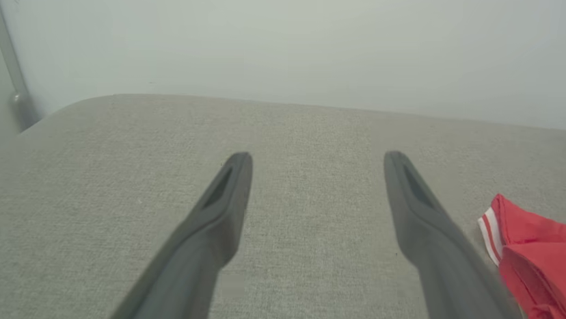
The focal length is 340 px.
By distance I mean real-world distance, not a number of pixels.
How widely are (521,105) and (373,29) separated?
384mm

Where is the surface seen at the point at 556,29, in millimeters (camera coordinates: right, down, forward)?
(544, -260, 574)

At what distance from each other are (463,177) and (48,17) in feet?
2.598

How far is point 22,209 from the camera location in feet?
0.992

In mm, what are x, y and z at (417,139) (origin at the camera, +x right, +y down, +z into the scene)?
(173, -26, 412)

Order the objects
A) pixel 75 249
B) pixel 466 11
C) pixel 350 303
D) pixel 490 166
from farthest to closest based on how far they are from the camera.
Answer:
pixel 466 11
pixel 490 166
pixel 75 249
pixel 350 303

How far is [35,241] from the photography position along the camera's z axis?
27.2 centimetres

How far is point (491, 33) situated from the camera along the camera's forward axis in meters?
0.595

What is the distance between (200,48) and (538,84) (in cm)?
71.9

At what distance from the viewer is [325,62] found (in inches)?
26.15

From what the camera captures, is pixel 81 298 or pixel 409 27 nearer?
pixel 81 298

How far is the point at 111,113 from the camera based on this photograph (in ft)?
1.496

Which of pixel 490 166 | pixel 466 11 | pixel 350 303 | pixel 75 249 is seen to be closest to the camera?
pixel 350 303

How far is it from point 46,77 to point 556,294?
3.017ft

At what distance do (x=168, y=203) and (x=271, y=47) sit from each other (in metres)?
0.449

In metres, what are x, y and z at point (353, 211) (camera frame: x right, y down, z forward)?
(0.063, 0.045, 0.296)

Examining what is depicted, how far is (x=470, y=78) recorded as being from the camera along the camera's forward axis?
64.8 centimetres

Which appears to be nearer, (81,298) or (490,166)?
(81,298)

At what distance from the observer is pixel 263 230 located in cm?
27.6

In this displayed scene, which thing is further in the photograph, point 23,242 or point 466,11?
point 466,11

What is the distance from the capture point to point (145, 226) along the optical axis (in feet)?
0.922

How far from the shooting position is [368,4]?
1.953 feet

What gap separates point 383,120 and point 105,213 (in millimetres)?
343
